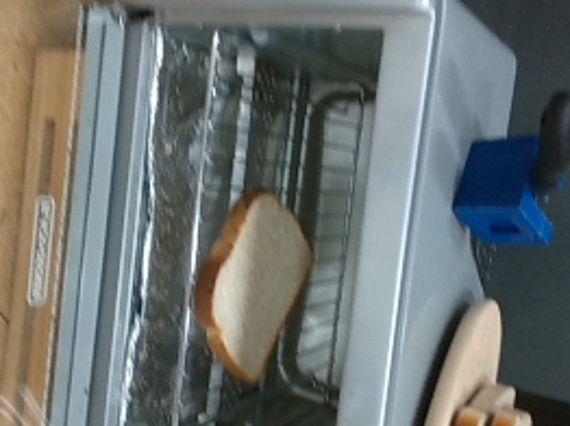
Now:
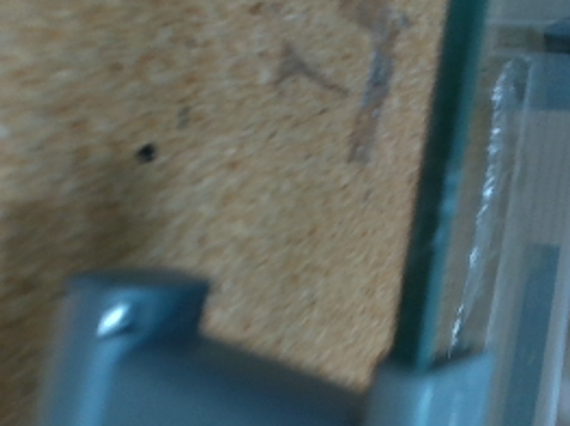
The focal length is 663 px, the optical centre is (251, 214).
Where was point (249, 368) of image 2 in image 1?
out of view
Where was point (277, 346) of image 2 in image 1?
out of view
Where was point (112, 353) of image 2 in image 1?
out of view
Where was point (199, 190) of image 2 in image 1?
out of view
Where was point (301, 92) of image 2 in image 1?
out of view
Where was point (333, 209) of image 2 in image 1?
out of view
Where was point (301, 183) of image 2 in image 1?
out of view
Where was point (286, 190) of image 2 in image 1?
out of view
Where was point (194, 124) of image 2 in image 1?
out of view
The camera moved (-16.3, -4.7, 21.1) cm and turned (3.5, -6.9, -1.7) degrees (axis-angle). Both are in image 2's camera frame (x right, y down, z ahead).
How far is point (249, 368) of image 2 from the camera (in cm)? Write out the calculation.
Same point in image 1: out of view, so can't triangulate
Depth ≈ 7.7 cm
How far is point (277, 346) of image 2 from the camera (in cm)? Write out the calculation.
Same point in image 1: out of view, so can't triangulate
Depth ≈ 15.8 cm
